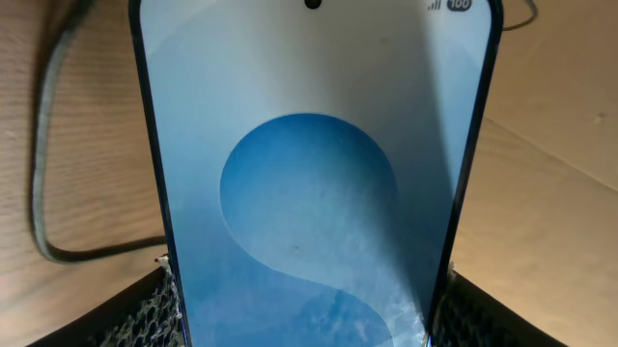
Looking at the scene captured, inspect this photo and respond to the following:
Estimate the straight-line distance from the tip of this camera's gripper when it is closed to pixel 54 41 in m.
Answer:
0.126

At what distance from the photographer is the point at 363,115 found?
73mm

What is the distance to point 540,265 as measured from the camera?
0.798m

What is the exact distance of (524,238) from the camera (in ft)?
2.641

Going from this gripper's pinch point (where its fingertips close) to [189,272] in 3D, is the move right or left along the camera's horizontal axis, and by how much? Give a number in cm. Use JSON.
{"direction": "left", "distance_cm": 3.3}

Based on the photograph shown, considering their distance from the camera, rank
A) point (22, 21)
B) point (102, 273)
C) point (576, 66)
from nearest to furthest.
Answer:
point (22, 21)
point (102, 273)
point (576, 66)

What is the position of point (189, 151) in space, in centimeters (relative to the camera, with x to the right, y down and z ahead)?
(-3.0, -0.5, 7.7)

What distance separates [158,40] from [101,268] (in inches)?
8.19

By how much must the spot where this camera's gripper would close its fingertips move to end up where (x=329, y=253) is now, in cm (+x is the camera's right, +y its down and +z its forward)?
(0.6, -1.2, -1.0)

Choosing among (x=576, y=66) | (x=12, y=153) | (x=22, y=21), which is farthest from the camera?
(x=576, y=66)

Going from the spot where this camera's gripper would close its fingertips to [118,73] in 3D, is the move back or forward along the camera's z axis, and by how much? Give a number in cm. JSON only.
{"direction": "forward", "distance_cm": 4.6}

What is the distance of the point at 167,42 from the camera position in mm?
69

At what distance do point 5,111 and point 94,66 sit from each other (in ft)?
0.114

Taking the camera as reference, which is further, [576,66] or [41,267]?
[576,66]

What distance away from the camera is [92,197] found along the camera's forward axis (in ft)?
0.564

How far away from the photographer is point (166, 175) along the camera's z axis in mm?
78

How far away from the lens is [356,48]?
0.223ft

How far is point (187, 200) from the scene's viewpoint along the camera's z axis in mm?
81

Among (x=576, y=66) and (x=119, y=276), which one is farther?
(x=576, y=66)

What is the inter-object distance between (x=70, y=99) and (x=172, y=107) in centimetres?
9.2

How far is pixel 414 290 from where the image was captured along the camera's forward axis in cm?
8.7

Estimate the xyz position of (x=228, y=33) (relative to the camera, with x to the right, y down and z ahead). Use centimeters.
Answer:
(-1.8, -3.1, 6.8)

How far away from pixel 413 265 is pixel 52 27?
0.478ft

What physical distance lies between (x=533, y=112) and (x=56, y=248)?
89.2cm

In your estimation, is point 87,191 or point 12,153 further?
point 87,191

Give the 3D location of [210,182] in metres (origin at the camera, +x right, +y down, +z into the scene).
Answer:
(-0.025, 0.002, 0.079)

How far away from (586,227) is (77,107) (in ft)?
3.193
